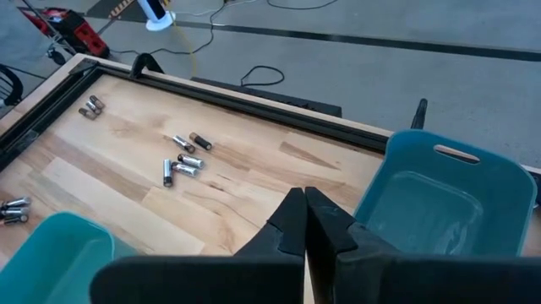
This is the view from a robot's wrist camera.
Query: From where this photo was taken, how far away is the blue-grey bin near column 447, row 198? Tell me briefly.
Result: Looks like 35.0 centimetres.
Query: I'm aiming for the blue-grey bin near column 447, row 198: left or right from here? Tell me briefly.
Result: Easy: right.
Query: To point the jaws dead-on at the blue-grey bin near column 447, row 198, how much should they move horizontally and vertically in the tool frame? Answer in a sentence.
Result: It's 21.4 centimetres right and 12.1 centimetres down.
